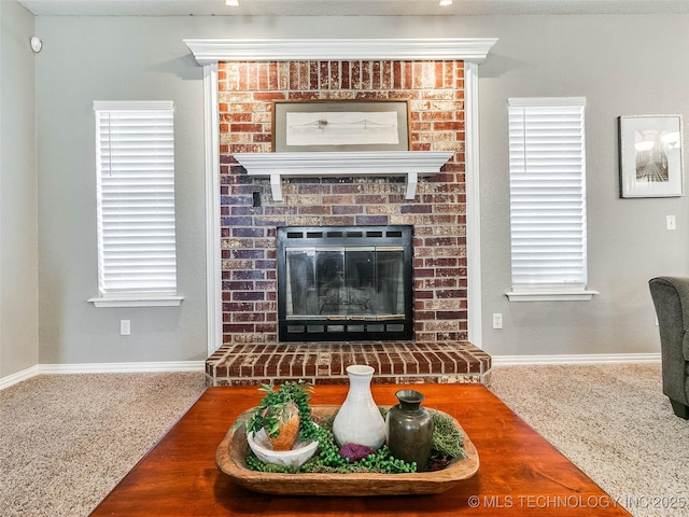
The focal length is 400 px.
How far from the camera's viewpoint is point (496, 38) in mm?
2906

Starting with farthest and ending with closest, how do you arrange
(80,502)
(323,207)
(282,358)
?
(323,207) → (282,358) → (80,502)

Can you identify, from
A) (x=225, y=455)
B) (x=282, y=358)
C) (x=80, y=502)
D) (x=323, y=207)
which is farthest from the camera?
(x=323, y=207)

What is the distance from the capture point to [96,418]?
213 centimetres

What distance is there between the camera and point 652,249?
304 centimetres

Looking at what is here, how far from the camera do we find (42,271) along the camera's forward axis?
2.94 meters

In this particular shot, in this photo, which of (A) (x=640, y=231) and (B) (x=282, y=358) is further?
(A) (x=640, y=231)

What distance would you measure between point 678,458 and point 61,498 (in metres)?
2.46

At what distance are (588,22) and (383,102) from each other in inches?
66.9

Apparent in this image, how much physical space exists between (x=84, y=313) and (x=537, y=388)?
3.20m

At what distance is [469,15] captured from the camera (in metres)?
2.99

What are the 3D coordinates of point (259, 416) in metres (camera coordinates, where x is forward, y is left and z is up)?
(0.89, 0.19, -0.35)

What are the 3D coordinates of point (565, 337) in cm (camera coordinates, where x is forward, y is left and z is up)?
(304, -169, -61)

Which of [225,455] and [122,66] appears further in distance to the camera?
[122,66]

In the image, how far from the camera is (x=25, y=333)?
9.27 feet

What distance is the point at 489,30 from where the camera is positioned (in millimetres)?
3006

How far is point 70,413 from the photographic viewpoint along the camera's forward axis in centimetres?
221

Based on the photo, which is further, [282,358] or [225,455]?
[282,358]

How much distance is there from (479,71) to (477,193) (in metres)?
0.92

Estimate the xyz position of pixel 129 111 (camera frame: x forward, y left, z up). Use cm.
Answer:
(294, 159, 108)

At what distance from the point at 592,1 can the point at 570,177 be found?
1.26 metres

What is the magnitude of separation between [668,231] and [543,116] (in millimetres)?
1294

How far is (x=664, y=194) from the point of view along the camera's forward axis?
301cm
